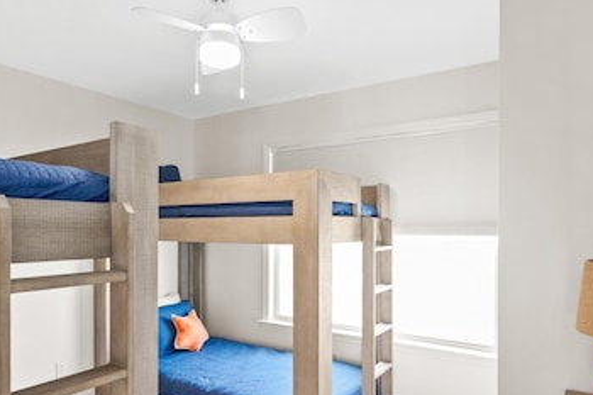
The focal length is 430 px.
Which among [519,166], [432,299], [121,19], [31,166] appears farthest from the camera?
[432,299]

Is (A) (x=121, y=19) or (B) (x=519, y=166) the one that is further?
(A) (x=121, y=19)

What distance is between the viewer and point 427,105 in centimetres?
331

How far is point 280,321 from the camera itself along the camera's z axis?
3904mm

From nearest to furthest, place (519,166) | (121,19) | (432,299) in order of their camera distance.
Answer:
(519,166) → (121,19) → (432,299)

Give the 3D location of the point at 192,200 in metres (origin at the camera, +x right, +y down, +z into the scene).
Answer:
(-0.72, 0.03, 2.87)

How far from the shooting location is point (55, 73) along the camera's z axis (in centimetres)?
313

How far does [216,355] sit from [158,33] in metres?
2.52

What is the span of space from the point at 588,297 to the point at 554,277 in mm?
283

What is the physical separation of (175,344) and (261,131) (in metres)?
2.08

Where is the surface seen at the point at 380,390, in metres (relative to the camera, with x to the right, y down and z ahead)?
(0.64, 1.51, 3.31)

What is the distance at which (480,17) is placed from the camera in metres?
2.53

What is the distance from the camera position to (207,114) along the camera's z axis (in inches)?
172

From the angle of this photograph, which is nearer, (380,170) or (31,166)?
(31,166)

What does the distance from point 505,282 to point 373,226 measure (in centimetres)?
142

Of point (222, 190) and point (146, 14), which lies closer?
point (146, 14)

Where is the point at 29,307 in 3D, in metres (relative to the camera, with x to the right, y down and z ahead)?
(-1.97, 0.81, 2.97)

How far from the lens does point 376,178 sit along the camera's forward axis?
3506 millimetres

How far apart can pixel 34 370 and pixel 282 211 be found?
2.23 m

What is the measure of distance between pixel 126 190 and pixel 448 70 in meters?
2.61

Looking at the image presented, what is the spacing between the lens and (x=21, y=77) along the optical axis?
9.92 feet

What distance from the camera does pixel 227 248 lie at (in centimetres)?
417

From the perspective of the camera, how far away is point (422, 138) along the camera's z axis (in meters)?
3.35
